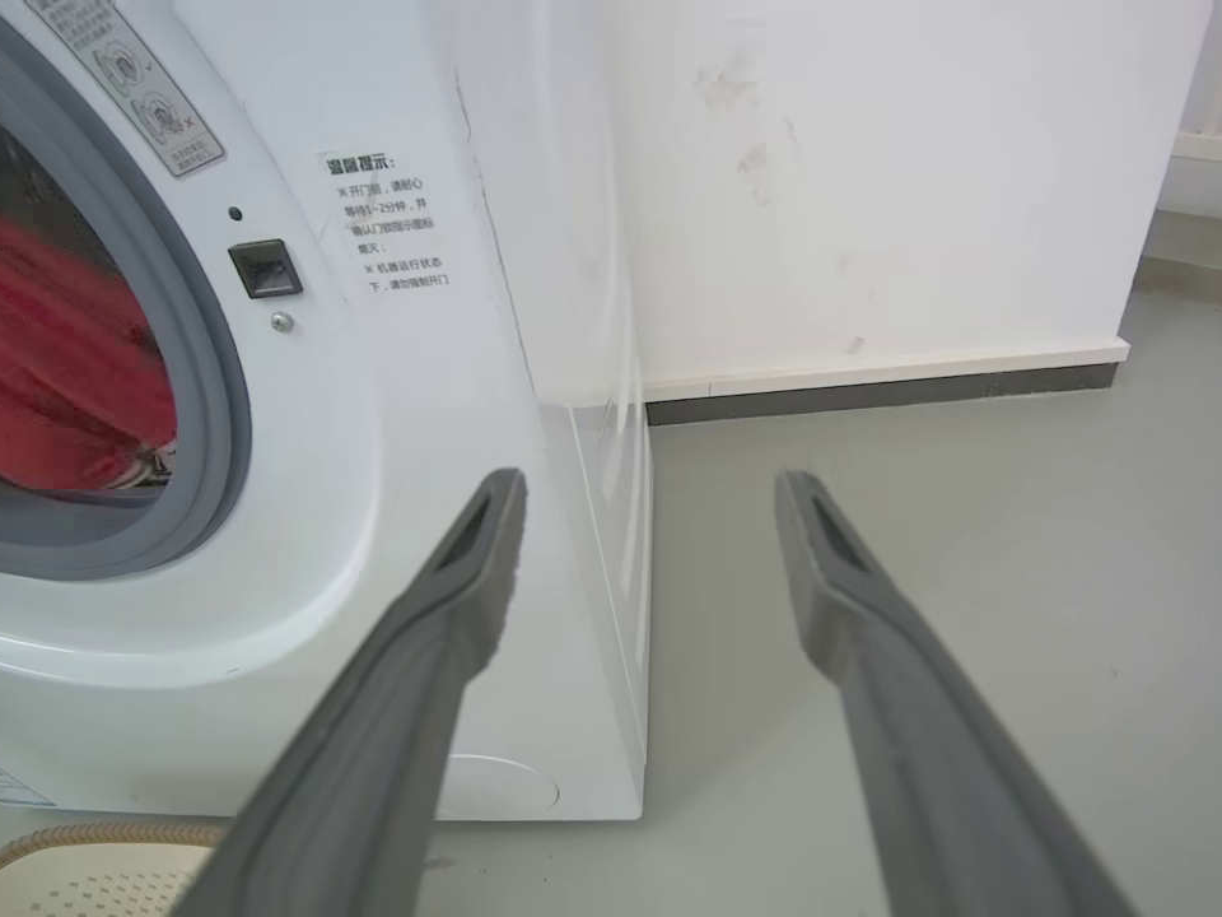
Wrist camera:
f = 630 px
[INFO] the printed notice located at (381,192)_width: 36 millimeters
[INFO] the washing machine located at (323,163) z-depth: 211 millimeters
